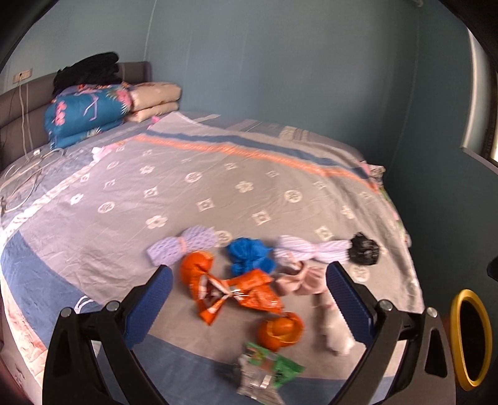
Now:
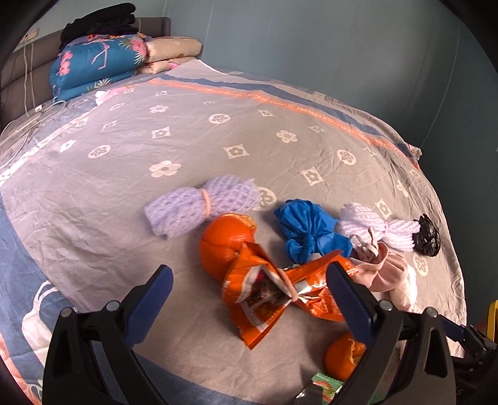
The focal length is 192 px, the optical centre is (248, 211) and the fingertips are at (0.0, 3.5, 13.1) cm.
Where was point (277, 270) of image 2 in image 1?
[218, 280]
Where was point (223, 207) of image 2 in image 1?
[193, 247]
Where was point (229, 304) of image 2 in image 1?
[197, 301]
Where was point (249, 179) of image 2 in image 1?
[210, 227]
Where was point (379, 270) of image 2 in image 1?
[303, 280]
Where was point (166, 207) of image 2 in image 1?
[159, 249]
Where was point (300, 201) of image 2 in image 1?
[243, 238]
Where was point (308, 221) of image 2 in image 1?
[247, 251]
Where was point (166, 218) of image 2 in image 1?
[160, 255]
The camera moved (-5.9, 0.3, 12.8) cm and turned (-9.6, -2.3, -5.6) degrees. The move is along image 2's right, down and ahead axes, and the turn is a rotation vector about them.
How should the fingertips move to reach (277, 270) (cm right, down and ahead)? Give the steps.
In image 1: (218, 280)
Lens distortion: too large to triangulate
Depth ≈ 12.1 cm
Right of the camera ≈ 1.9 cm
Down from the camera ≈ 3.9 cm
Offset = (right, down, depth) − fingertips = (1.9, 3.9, 12.1) − (0.0, 3.5, 13.1) = (1.9, 0.4, -1.0) cm
If I closed now, would that point be between the fingertips? yes
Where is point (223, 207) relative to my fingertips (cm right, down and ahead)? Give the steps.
In image 1: (193, 247)
Lens distortion: too large to triangulate
Depth ≈ 19.8 cm
Right of the camera = (x − centre x) × depth / focal length = (223 − 248) × 19.8 / 192 = -2.6 cm
Down from the camera = (y − centre y) × depth / focal length = (207 − 211) × 19.8 / 192 = -0.4 cm
Offset = (right, down, depth) − fingertips = (-2.6, -0.4, 19.8) − (0.0, 3.5, 13.1) = (-2.6, -3.9, 6.7) cm
If I closed now, would that point be between the fingertips? no
